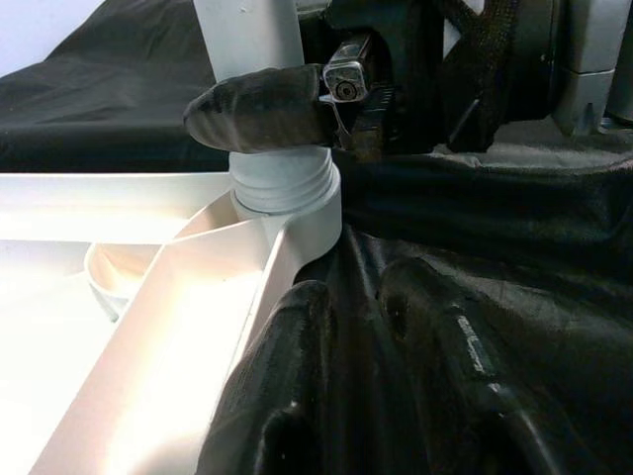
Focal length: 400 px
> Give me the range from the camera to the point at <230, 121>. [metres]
Roughly 0.139 metres.
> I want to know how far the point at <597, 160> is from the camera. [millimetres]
Looks like 205 millimetres.
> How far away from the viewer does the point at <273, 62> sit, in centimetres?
Its depth is about 13.8 centimetres.
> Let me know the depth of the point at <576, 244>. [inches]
That's 7.4 inches.
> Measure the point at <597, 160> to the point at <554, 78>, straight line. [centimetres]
Around 12.5 centimetres, point to point.
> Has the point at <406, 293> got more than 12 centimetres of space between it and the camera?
no
